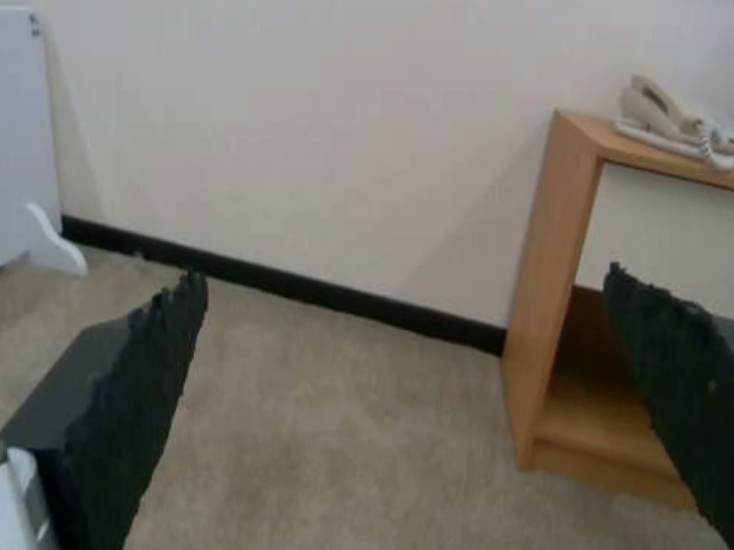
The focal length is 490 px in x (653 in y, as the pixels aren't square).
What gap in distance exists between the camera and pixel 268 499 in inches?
28.74

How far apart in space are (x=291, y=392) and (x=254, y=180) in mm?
402

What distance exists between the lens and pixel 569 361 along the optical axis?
100.2cm

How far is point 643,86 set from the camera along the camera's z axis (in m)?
0.891

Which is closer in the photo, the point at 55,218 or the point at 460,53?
the point at 460,53

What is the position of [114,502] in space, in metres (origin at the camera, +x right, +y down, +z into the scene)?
(-0.042, 0.028, 0.080)

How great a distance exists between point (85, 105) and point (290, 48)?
0.510 meters

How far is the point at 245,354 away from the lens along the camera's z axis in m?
0.991

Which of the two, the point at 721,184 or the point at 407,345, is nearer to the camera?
the point at 721,184

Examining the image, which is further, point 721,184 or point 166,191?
point 166,191

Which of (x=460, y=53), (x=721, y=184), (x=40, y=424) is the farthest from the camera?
(x=460, y=53)

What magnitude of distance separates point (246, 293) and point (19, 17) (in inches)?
25.18

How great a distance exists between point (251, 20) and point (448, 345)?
680 millimetres

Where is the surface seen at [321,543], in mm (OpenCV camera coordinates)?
(-65, 285, 688)

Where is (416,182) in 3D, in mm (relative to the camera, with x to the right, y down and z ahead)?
(105, -150, 1065)

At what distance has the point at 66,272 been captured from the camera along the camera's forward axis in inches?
44.11

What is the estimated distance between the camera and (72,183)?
120.8cm

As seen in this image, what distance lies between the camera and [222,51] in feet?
3.461

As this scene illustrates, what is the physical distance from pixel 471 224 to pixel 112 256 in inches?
34.02

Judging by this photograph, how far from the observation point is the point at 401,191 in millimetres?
1076

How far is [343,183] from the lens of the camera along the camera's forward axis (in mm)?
1091

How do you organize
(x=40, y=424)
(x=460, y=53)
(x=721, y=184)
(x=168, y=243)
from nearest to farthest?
(x=40, y=424)
(x=721, y=184)
(x=460, y=53)
(x=168, y=243)

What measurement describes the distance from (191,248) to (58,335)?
13.19 inches
